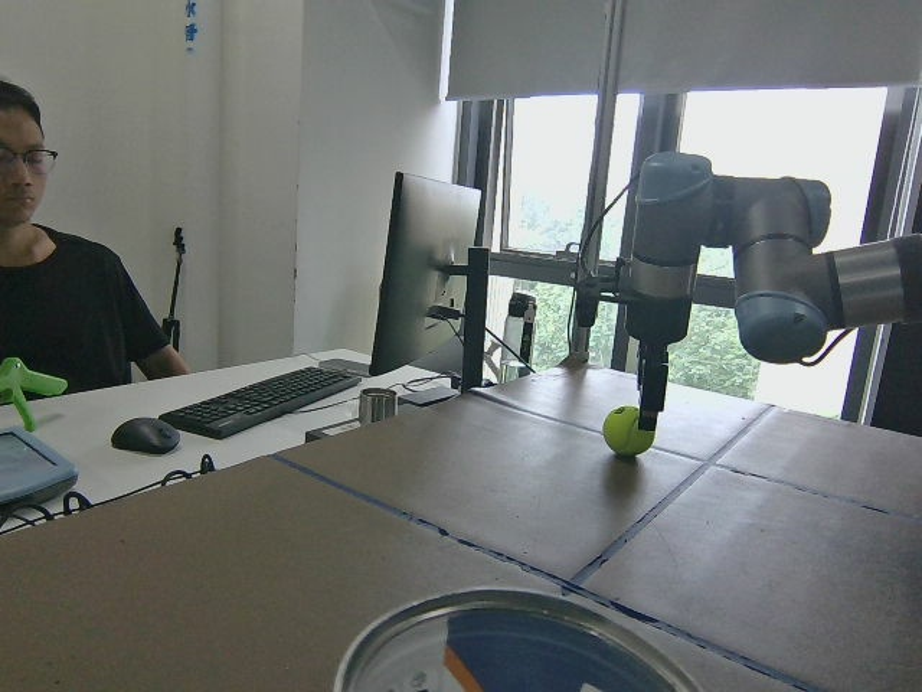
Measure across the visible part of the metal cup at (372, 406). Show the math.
Actual span ≈ 5.6 cm
Edge pixels: (359, 406), (396, 406)
Span in pixels = 396 - 359 = 37 px
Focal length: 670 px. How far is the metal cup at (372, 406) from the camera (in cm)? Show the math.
Depth = focal length * actual span / span in pixels = 670 * 5.6 / 37 = 101.4 cm
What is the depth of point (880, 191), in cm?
226.0
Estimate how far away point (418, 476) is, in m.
0.767
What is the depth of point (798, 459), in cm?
92.6
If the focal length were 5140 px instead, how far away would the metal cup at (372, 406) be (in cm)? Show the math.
Depth = focal length * actual span / span in pixels = 5140 * 5.6 / 37 = 777.9 cm
